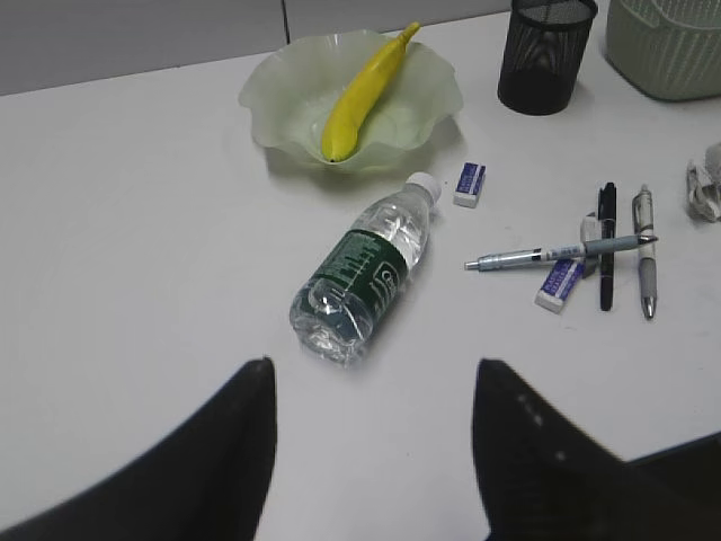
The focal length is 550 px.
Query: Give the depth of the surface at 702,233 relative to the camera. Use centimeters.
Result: Close to 47.3 centimeters.
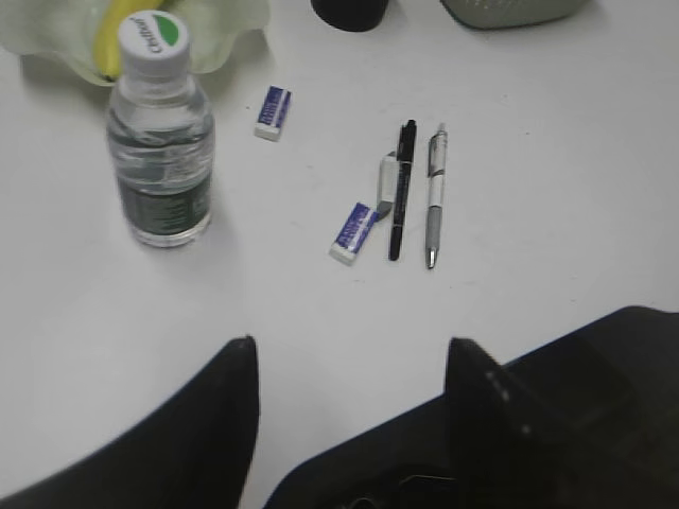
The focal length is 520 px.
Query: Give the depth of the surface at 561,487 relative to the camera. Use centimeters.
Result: Close to 6.5 centimeters.
